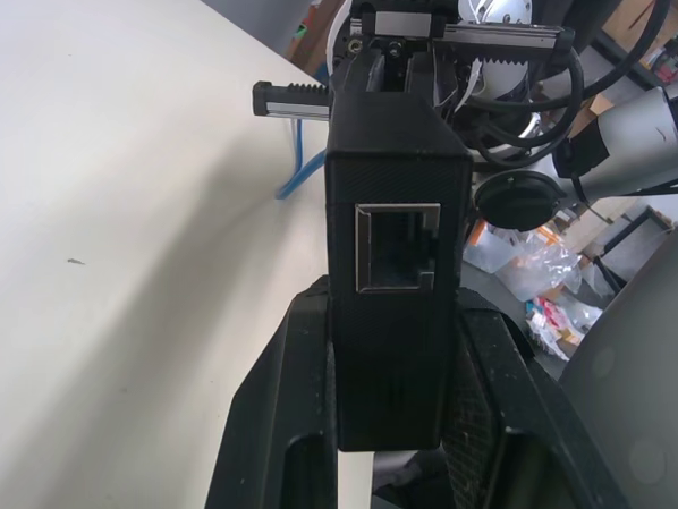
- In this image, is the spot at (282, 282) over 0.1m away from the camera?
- yes
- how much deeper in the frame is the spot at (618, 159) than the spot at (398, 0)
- roughly 0.161m
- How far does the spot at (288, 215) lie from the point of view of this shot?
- roughly 0.331m
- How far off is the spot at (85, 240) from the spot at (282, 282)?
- roughly 0.110m
